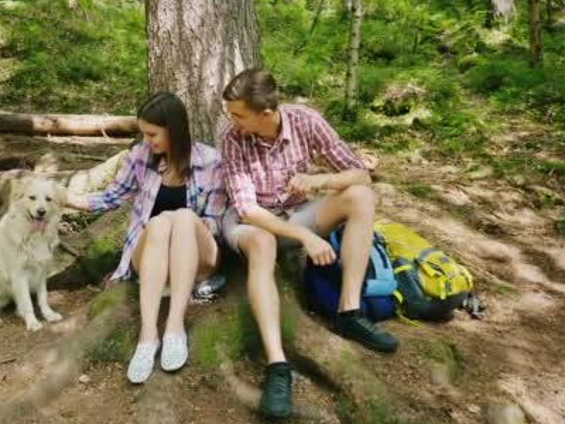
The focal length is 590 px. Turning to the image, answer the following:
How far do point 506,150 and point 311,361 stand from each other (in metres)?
5.81

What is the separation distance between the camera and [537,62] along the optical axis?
436 inches

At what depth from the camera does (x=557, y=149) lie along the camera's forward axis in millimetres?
8219

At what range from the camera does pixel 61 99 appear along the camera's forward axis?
970 centimetres

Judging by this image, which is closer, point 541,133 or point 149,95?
point 149,95

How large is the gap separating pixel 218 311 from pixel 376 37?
10.2m

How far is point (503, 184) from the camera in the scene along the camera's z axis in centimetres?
715

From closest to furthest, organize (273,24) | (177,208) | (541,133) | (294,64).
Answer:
1. (177,208)
2. (541,133)
3. (294,64)
4. (273,24)

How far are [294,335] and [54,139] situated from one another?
5.60 meters

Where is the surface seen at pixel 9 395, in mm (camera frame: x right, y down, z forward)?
(-1541, 1032, 3214)

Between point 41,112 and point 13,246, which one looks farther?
point 41,112

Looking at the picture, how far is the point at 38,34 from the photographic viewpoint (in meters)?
10.9

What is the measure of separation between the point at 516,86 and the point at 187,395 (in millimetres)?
9146

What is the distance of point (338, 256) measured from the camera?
390cm

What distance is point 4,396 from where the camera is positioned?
3224mm

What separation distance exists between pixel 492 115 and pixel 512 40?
12.7 ft

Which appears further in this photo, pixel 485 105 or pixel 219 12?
pixel 485 105

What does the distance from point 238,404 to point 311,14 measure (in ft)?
42.6

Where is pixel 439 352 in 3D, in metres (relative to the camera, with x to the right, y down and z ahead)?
(0.96, 0.86, 3.65)

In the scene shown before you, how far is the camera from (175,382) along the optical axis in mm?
3290

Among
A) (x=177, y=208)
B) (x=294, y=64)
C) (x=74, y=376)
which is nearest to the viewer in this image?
(x=74, y=376)

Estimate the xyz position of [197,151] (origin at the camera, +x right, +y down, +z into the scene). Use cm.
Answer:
(-59, -42, 404)

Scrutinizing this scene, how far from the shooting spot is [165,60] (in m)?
4.46
